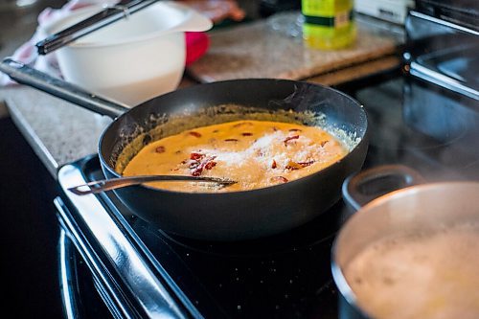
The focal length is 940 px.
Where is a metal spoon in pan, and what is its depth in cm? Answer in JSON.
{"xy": [141, 179], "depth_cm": 96.1}
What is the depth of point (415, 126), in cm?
124.4
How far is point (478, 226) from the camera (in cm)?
88.7
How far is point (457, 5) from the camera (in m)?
1.234
